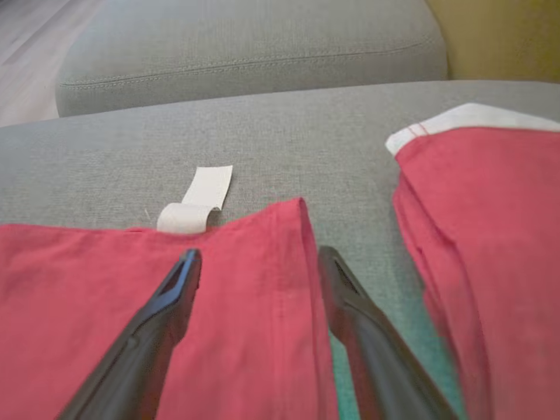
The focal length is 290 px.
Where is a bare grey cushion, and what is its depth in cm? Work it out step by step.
Pixel: (164, 51)
Endpoints: (65, 60), (436, 24)
Apparent size = √((436 - 65)² + (60 - 24)²) = 373 px
Physical size ≈ 48.9 cm
Depth = focal length · physical size / apparent size = 290 · 48.9 / 373 = 38.0 cm
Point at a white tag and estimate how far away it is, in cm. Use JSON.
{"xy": [182, 219], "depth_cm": 14.6}
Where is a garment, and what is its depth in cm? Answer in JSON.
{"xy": [511, 197], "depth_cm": 9.6}
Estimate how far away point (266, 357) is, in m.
0.112
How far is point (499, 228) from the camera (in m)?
0.090
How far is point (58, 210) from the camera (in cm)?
17.5
